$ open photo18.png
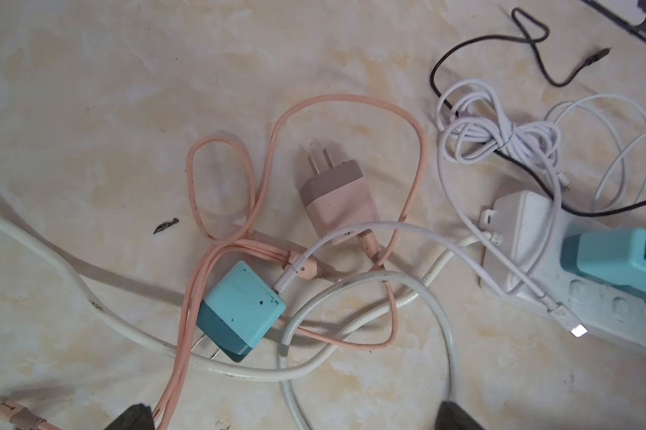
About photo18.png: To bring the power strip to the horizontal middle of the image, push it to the left.
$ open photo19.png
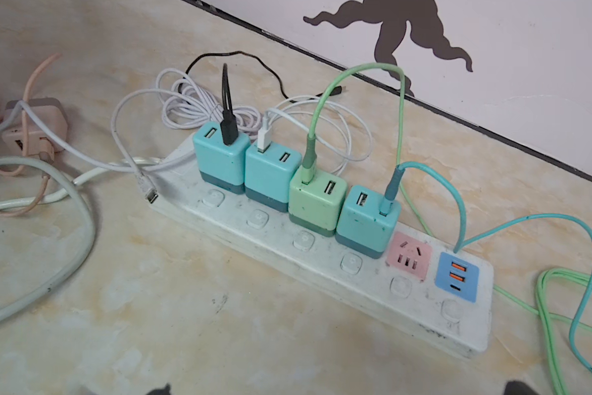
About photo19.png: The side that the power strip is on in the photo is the right.
